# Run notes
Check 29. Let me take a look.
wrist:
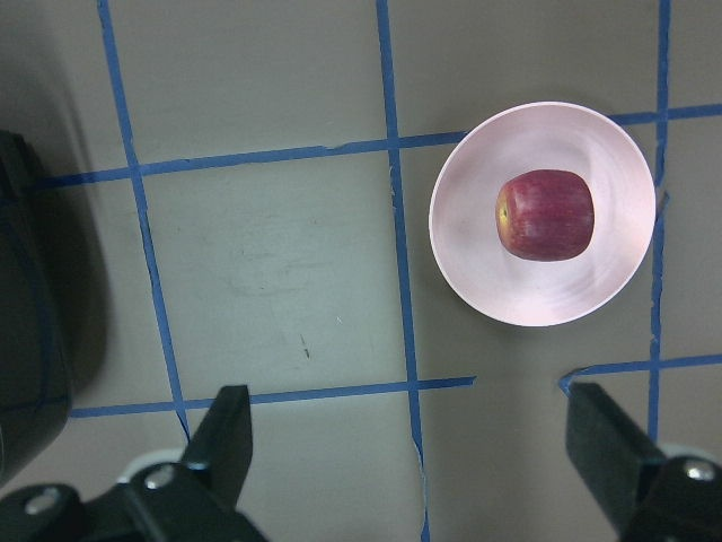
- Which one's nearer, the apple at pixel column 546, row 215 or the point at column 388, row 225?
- Pretty sure it's the apple at pixel column 546, row 215.
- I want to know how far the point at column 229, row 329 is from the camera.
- Somewhere near 514 millimetres.
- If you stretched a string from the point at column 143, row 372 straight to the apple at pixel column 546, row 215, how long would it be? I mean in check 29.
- Roughly 407 millimetres in a straight line.
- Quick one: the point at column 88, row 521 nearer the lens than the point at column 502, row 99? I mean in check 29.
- Yep.
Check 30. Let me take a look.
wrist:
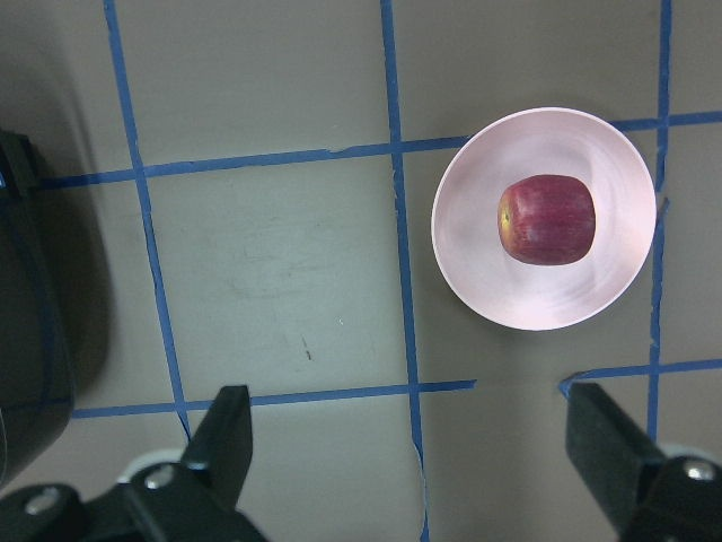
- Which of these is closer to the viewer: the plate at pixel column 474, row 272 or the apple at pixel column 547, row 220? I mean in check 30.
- The apple, it seems.
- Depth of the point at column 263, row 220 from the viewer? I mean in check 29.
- Close to 489 millimetres.
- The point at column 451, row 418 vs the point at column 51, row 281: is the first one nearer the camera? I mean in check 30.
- Nope.
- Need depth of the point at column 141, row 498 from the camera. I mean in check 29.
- I'd say 93 millimetres.
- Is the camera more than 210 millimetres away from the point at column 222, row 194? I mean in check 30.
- Yep.
